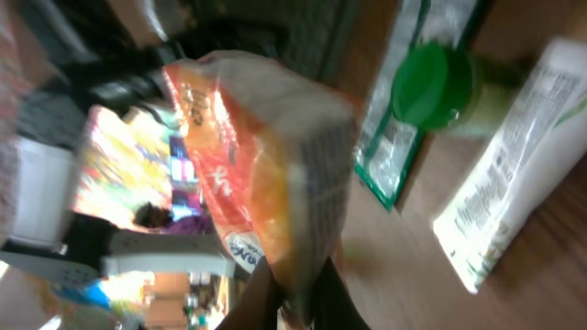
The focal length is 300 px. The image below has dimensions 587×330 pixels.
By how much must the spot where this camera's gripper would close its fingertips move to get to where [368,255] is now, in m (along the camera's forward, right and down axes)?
(0.334, 0.112, 0.097)

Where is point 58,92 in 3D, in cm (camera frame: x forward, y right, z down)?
(30.8, -24.4, -7.5)

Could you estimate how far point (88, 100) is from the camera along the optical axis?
0.316 m

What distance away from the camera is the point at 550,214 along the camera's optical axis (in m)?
0.209

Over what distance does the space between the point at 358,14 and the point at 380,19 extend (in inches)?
3.66

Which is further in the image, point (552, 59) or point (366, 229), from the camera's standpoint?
point (366, 229)

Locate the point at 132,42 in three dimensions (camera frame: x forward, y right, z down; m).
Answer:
(0.313, -0.168, -0.129)

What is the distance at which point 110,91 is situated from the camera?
0.315 m

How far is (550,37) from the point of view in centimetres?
22.2

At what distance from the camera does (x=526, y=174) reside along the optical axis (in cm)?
19.2

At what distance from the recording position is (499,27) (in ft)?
0.869

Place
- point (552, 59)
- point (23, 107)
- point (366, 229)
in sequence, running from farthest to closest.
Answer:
point (366, 229), point (23, 107), point (552, 59)

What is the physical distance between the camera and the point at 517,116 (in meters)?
0.197

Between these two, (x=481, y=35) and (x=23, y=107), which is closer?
(x=481, y=35)

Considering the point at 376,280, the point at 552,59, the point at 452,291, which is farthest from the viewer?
the point at 376,280

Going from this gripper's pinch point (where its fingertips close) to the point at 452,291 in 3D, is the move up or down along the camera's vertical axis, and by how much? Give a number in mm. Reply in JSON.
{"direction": "down", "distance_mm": 87}

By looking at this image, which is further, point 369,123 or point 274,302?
point 369,123

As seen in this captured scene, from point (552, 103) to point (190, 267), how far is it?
50.1cm

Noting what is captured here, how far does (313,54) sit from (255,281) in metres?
0.550

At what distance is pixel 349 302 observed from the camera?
0.065 meters

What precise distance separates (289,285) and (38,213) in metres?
0.436

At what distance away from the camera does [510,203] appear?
20.4cm

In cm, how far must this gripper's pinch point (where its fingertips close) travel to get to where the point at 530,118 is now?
18.9

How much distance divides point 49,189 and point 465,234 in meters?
0.453

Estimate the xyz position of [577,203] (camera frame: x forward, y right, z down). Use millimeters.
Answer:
(195, 190, 26)

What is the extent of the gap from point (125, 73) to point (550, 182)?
37.7cm

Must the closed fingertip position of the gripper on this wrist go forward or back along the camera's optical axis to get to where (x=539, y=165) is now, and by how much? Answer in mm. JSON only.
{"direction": "forward", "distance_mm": 91}
